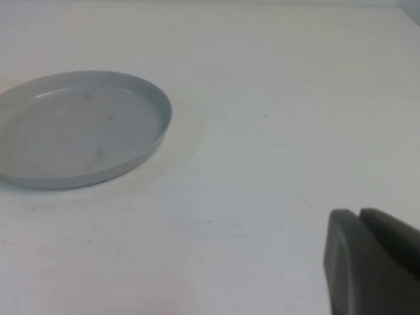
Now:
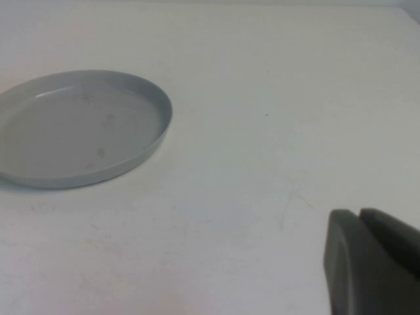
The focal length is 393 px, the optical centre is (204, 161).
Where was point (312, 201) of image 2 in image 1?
[310, 201]
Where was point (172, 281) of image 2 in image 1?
[171, 281]
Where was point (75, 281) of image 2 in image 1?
[74, 281]
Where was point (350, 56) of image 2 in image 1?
[349, 56]
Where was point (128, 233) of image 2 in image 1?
[128, 234]
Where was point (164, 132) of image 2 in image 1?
[163, 133]
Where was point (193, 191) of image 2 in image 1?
[192, 191]
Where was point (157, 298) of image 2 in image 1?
[156, 298]
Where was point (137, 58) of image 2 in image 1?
[137, 58]
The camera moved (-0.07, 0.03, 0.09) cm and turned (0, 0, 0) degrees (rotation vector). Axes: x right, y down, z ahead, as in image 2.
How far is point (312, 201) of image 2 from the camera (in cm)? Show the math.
Same point in image 1: (310, 201)
Lens distortion: small
Corrected for the turn = (310, 201) rotated by (0, 0, 0) degrees = (310, 201)
Shift in x = 310 − 312 = -2 px, too small to triangulate
Depth by eye ≈ 30.7 cm
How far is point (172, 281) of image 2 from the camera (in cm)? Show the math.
Same point in image 1: (171, 281)
Lens distortion: small
Corrected for the turn = (171, 281) rotated by (0, 0, 0) degrees = (171, 281)
Shift in x = 171 − 172 = -1 px, too small to triangulate
Depth by eye ≈ 24.7 cm
